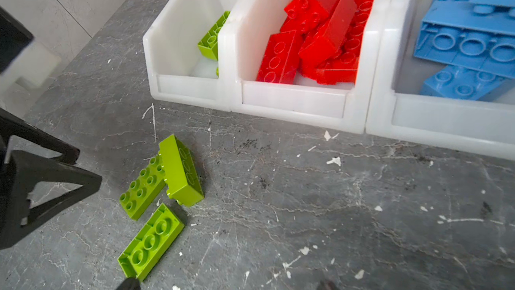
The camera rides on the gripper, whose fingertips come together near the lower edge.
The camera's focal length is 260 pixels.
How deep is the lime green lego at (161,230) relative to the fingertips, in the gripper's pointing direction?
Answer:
0.120 m
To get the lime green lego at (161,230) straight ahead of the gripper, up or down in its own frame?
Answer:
down
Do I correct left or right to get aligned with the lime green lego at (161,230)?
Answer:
left
